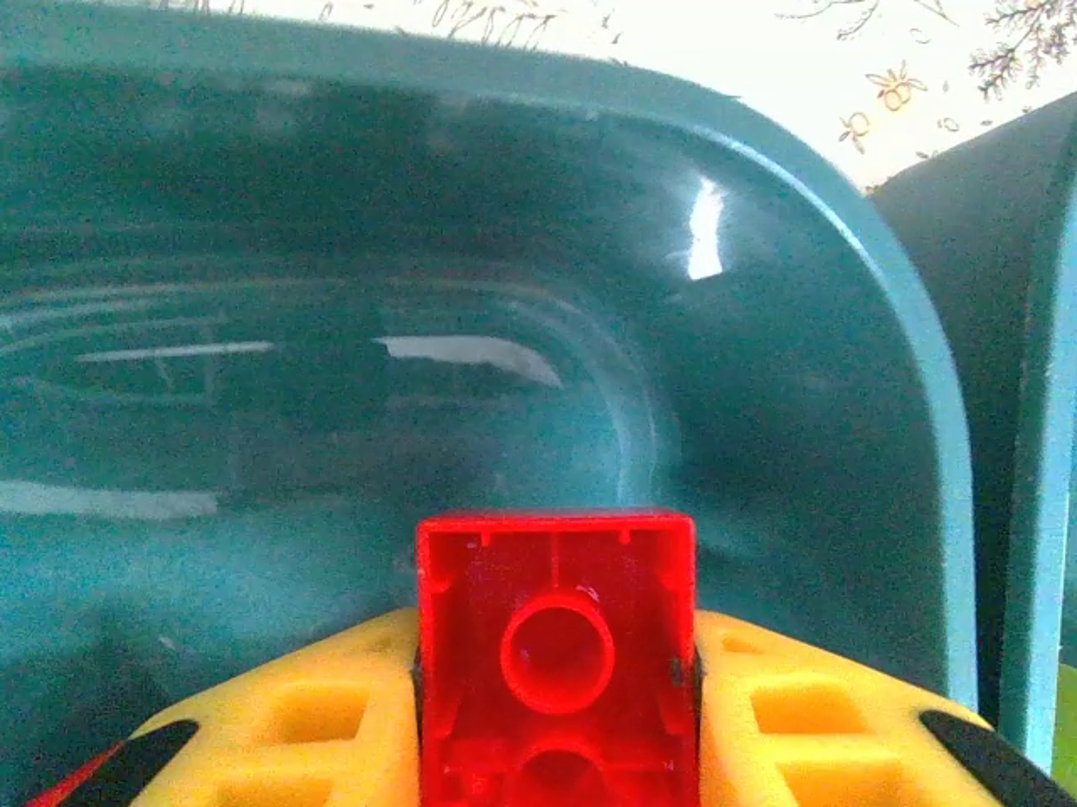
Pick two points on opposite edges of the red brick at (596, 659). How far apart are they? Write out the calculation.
Physical size ≈ 3.1 cm
Edge pixels: (417, 661), (696, 658)
Apparent size = √((696 - 417)² + (661 - 658)²) = 279 px
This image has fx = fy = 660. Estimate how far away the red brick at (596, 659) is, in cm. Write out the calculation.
Depth = focal length × physical size / apparent size = 660 × 3.1 / 279 = 7.3 cm
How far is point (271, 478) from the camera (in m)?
0.11
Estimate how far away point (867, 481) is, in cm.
9.1
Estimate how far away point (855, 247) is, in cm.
7.5
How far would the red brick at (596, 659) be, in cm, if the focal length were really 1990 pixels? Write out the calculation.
Depth = focal length × physical size / apparent size = 1990 × 3.1 / 279 = 22.1 cm
